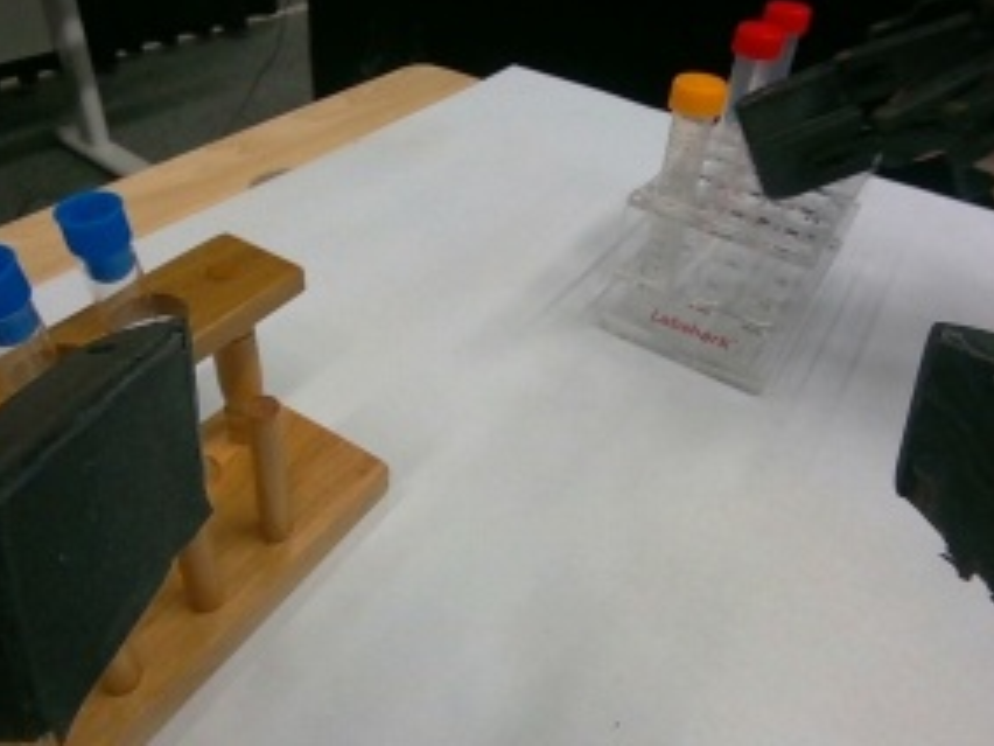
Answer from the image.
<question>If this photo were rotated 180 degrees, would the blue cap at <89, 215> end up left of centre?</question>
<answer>no</answer>
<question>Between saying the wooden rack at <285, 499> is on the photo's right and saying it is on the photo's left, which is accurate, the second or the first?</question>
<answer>the second</answer>
